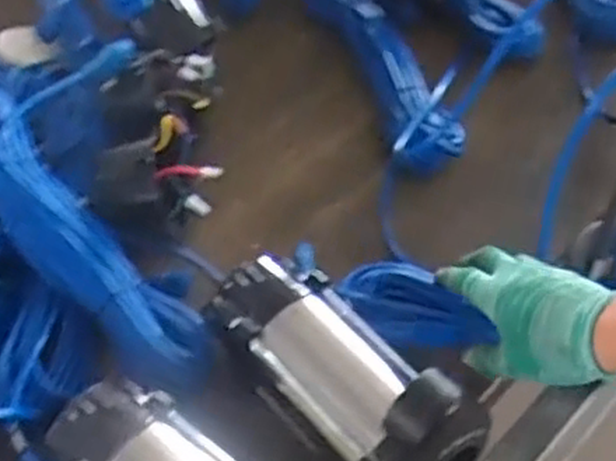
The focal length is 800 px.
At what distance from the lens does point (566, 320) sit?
0.54 meters

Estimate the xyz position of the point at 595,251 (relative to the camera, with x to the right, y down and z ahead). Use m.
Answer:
(0.264, 0.019, 0.716)

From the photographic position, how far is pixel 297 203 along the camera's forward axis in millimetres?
803

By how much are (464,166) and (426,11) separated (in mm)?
227

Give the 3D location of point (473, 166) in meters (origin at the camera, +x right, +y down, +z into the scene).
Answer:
(0.175, -0.068, 0.832)

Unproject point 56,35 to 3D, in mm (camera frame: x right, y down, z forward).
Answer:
(-272, -211, 891)

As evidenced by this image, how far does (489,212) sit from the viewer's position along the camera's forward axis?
2.715 ft

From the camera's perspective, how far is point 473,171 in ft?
2.73

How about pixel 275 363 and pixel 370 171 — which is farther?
pixel 370 171

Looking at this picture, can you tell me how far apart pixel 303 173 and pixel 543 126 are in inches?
11.64

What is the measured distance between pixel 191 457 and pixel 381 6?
591 millimetres

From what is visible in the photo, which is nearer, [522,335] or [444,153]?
[522,335]

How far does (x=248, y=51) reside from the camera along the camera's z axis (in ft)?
3.27

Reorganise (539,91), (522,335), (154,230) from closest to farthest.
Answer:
(522,335) → (154,230) → (539,91)

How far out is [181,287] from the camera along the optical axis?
736mm

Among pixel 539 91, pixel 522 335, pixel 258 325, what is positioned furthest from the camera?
pixel 539 91

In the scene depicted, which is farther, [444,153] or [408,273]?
[444,153]

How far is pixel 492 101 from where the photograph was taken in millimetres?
865

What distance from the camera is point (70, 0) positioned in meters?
0.86

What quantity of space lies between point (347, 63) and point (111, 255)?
41.7cm

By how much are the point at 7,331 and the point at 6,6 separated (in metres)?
0.46

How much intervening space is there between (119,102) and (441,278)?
0.39 meters

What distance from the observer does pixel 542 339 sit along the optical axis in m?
0.54
